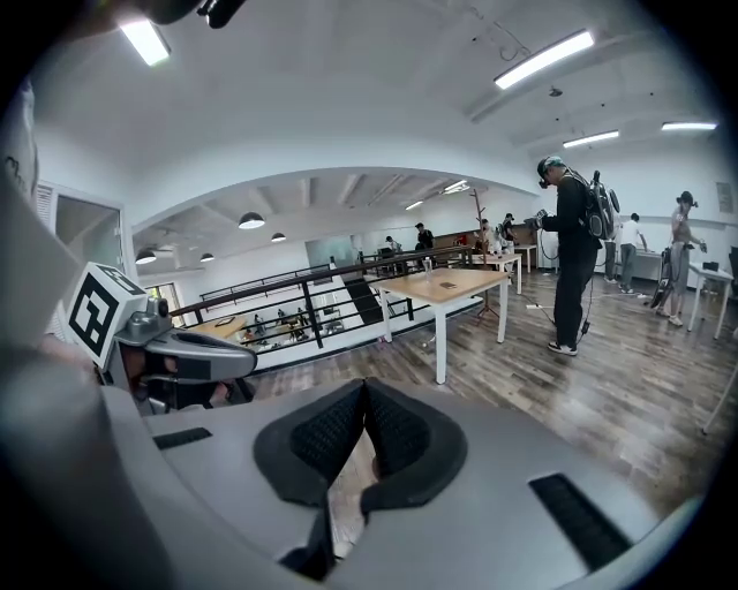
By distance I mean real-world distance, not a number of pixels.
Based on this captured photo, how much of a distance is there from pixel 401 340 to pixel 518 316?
1706mm

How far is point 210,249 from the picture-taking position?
5.410 m

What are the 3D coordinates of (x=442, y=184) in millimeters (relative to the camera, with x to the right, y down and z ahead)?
(2565, -3619, 5083)

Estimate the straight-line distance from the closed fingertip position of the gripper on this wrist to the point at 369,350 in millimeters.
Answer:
1993

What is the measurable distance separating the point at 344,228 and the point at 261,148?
566.7cm

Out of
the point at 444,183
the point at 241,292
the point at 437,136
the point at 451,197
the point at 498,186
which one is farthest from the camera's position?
the point at 451,197

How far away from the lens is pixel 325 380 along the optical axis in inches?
61.97

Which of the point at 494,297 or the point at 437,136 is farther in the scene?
the point at 494,297

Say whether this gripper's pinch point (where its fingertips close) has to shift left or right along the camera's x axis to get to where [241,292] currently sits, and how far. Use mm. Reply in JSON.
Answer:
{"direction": "left", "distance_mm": 1357}

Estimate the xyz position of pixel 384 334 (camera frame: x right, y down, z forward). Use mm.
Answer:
(231, 546, 2168)

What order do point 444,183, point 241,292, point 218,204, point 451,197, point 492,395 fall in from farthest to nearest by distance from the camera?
point 451,197, point 444,183, point 218,204, point 241,292, point 492,395

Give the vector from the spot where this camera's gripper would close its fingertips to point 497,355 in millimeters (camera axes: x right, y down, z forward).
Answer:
(1283, 568, 1300)

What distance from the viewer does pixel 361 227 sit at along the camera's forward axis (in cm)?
708.8

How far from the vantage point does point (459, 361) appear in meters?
1.489

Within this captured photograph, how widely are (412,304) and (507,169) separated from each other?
3581 millimetres

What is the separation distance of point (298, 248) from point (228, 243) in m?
2.790

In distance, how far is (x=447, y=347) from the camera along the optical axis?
69.00 inches

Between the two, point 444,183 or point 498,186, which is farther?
point 444,183

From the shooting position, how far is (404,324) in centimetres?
232.8

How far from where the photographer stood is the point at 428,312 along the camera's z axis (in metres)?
2.541

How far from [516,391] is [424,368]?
79.9 centimetres

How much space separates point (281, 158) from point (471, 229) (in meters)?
6.160

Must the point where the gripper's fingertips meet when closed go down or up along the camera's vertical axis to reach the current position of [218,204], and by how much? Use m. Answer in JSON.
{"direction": "up", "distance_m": 2.543}

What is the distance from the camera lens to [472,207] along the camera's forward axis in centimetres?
511.7

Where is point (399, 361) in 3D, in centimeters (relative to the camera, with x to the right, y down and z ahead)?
(34.1, 71.6, 170.5)

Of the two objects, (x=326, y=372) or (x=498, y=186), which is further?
(x=498, y=186)

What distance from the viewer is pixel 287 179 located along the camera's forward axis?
169.6 centimetres
